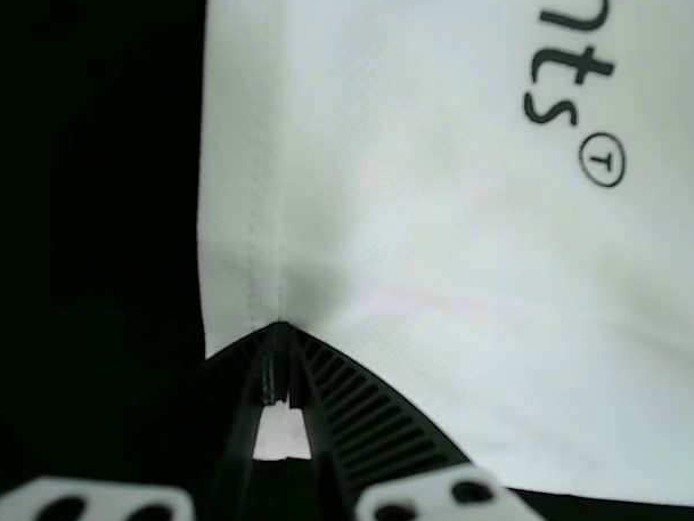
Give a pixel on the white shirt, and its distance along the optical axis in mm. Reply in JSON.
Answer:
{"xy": [432, 214], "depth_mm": 143}

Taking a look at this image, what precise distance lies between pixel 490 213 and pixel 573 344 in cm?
5.0

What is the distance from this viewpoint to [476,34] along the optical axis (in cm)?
13.3

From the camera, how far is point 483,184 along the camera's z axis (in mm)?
144

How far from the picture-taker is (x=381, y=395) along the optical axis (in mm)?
109

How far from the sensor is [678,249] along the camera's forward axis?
158mm

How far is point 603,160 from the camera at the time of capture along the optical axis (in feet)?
0.487

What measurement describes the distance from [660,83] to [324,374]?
0.119 metres

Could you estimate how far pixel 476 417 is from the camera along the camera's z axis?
6.39 inches

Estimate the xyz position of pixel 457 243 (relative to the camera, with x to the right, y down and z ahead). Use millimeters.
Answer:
(31, -5, 147)

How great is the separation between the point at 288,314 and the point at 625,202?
4.00 inches

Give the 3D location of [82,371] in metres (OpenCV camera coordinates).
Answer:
(-0.069, 0.029, 0.135)

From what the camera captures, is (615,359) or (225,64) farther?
(615,359)

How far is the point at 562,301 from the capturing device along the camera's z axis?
6.20 inches

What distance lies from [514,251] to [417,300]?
3.1cm

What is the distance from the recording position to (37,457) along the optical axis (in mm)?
141
